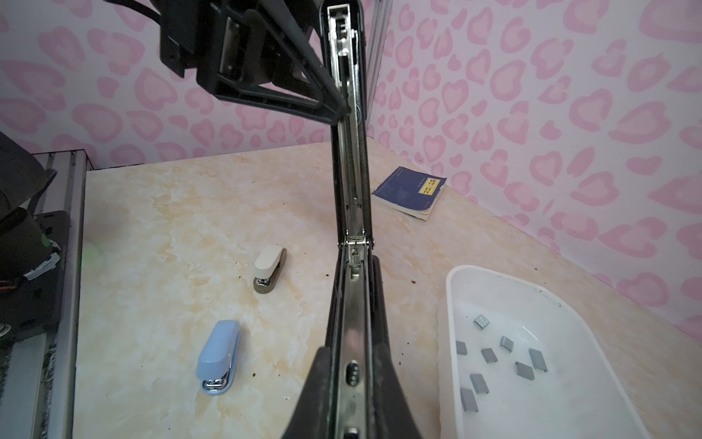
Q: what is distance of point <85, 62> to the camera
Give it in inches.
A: About 17.6 inches
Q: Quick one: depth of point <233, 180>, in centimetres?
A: About 51.0 centimetres
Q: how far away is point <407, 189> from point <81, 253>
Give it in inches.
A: About 22.3 inches
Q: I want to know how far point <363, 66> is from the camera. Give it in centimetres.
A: About 15.2 centimetres
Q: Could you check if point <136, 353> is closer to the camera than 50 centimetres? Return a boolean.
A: True
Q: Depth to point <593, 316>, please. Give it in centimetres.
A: About 38.5 centimetres
